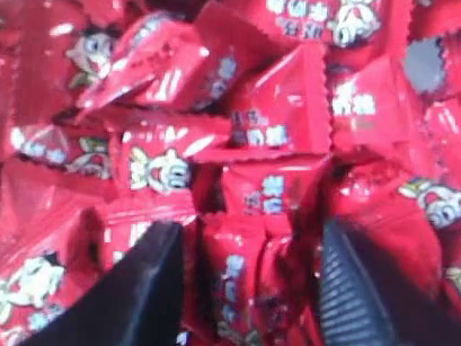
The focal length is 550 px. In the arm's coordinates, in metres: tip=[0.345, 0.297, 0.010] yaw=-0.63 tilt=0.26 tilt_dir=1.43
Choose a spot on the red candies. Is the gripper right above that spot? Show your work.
Red candies: at (248, 280)
Going straight down, the gripper lands at: (252, 257)
Error right in the picture ≈ 0.001 m
Error up in the picture ≈ -0.001 m
Picture right, in the arm's axes = (cos(yaw), sin(yaw)) = (cos(-0.63), sin(-0.63)) = (0.808, -0.589)
Picture up, in the arm's axes = (-sin(yaw), cos(yaw)) = (0.589, 0.808)
Move = error right × picture right + error up × picture up = 0.001 × (0.808, -0.589) + (-0.001) × (0.589, 0.808) = (0.000, -0.001) m
New position = tip + move = (0.345, 0.297) + (0.000, -0.001) = (0.345, 0.296) m
Length of the move = √(0.000² + (-0.001)²) = 0.001 m
Lined up (within 0.02 m)? 0.001 < 0.02, so yes
